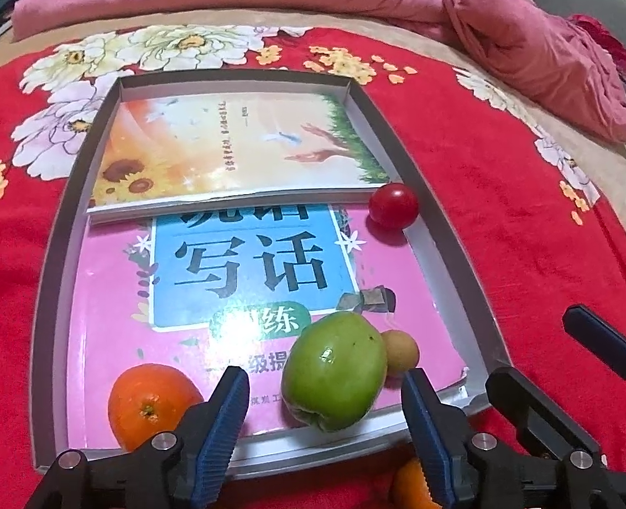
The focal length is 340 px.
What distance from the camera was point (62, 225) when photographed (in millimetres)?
153

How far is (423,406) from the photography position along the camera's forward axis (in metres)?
0.089

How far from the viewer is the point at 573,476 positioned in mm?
49

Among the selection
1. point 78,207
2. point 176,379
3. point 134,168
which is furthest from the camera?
point 134,168

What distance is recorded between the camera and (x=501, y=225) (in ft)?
0.834

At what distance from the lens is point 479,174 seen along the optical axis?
0.939ft

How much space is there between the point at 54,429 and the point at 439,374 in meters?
0.197

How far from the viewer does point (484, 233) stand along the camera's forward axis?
24.4cm

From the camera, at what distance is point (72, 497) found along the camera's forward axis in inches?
1.84

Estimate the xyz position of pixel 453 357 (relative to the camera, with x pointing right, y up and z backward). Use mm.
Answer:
(81, -58, -178)

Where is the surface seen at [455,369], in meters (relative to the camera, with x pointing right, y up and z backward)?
(0.080, -0.063, -0.172)

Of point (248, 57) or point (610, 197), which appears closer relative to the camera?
point (248, 57)

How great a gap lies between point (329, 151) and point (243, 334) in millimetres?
156

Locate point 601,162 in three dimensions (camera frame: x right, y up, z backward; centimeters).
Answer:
(55.2, 19.6, -46.7)

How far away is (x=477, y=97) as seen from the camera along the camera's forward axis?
38.5 cm

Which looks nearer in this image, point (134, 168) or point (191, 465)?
point (191, 465)

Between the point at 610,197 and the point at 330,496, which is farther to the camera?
the point at 610,197

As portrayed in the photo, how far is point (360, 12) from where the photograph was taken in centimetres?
57.4

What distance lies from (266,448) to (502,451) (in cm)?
10.6

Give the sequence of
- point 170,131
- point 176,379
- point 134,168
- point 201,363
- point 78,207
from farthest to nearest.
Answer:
point 170,131
point 134,168
point 78,207
point 201,363
point 176,379

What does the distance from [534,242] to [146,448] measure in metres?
0.307

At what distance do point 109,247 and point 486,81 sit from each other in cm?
55.9

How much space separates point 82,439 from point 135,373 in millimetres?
58
